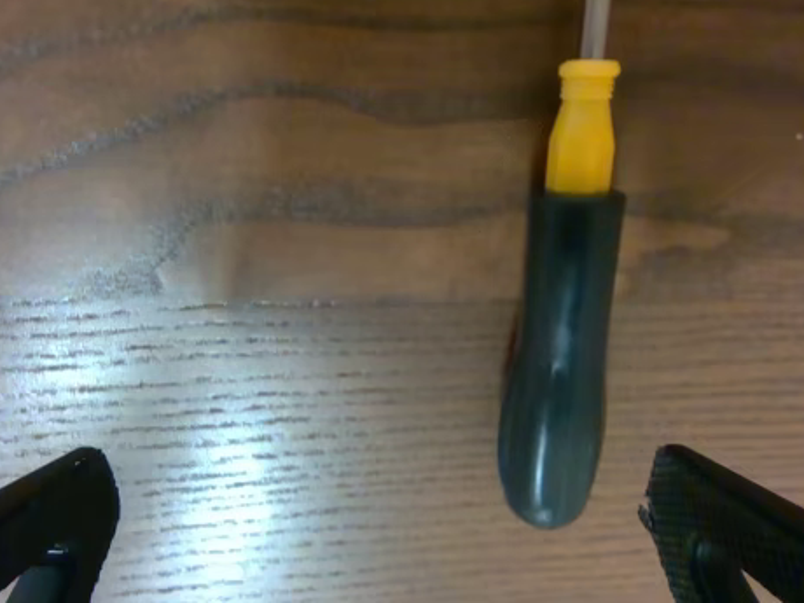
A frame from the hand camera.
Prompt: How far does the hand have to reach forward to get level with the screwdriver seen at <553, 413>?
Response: 2.5 cm

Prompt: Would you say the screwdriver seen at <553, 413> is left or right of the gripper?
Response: Right

